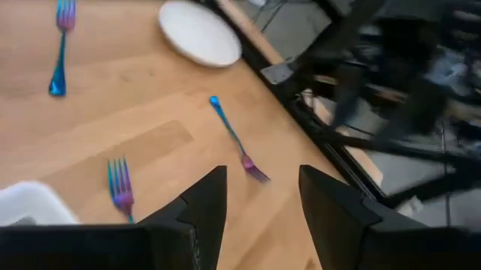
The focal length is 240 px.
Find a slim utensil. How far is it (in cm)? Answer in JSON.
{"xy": [119, 179], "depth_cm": 31.3}
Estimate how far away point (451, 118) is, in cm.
22.0
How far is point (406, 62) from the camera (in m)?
0.234
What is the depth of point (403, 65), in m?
0.236
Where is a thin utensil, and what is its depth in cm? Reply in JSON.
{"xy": [249, 166], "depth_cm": 45.0}
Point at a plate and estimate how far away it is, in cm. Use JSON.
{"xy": [201, 36], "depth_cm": 57.7}
